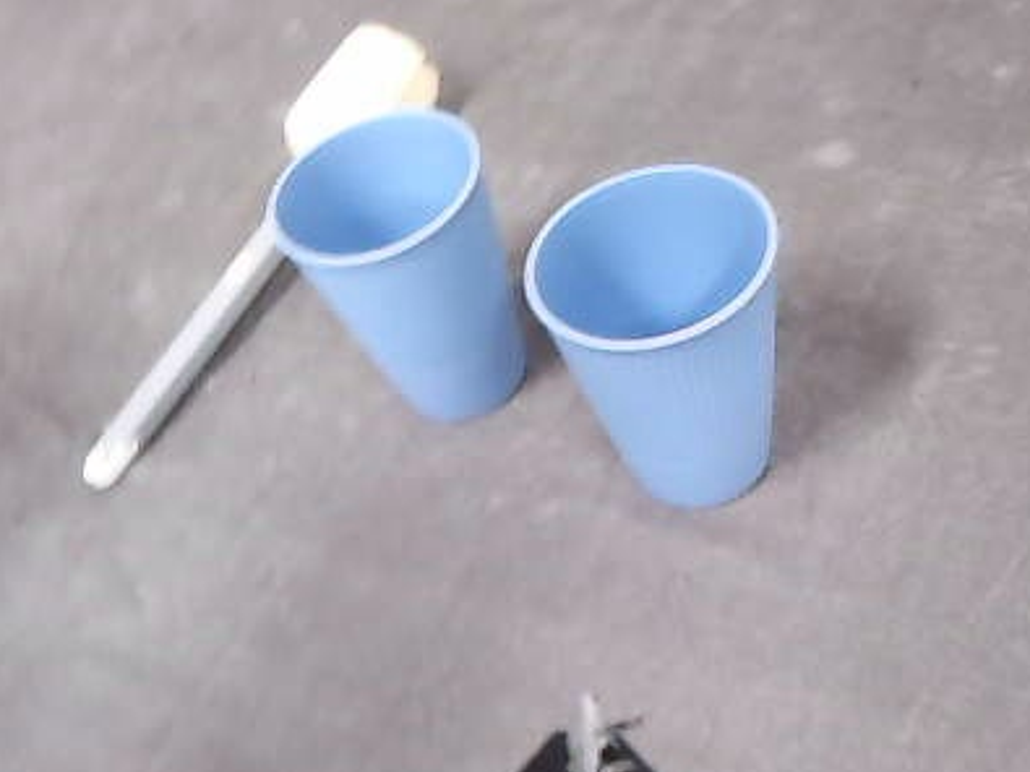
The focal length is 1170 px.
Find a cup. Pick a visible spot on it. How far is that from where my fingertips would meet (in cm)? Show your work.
Where the fingertips would meet: at (588, 763), depth ≈ 13.4 cm
Cup: at (379, 212), depth ≈ 48.1 cm
Forward = object depth - fingertip depth = 48.1 - 13.4 = 34.7 cm
Right of the fingertips ≈ -8.6 cm
Down from the fingertips ≈ -15.8 cm
Distance = √(forward² + right² + down²) = √(34.7² + (-8.6)² + (-15.8)²) = 39.1 cm
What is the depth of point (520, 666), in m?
0.43
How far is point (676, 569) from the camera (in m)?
0.44
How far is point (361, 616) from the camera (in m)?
0.47
